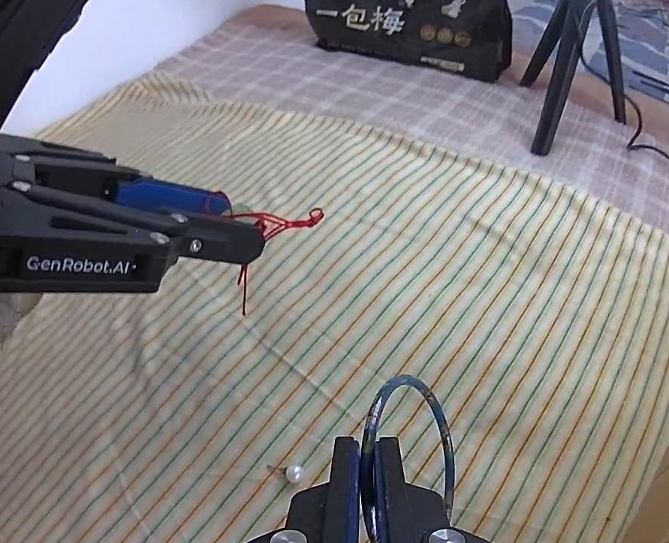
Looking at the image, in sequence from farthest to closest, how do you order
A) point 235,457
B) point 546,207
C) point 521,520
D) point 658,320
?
point 546,207, point 658,320, point 235,457, point 521,520

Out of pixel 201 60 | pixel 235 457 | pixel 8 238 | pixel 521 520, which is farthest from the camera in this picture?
pixel 201 60

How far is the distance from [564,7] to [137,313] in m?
0.426

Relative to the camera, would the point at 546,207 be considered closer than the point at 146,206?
No

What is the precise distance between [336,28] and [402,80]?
0.120 m

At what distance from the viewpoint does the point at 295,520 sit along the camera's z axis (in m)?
0.081

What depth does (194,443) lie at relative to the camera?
21.5 centimetres

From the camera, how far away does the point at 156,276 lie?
14.1cm

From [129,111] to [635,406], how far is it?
0.530m

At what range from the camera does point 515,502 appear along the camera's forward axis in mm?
178

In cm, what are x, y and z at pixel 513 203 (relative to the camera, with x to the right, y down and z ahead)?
(12.5, -5.0, 30.6)

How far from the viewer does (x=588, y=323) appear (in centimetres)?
23.6

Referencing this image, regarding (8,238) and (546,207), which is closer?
(8,238)

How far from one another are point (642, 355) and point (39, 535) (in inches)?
13.93

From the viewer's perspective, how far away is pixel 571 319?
0.786 feet

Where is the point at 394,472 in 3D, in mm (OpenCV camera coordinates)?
(13, 45, 97)

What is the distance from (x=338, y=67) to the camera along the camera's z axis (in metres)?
0.476

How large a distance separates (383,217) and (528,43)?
0.434 m

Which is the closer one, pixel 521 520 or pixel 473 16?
pixel 521 520

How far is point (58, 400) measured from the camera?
240 mm

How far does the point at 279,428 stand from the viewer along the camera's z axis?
0.216 metres

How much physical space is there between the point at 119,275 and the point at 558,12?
42.0 cm

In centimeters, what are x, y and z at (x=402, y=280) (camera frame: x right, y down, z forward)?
(4.0, 0.5, 27.0)
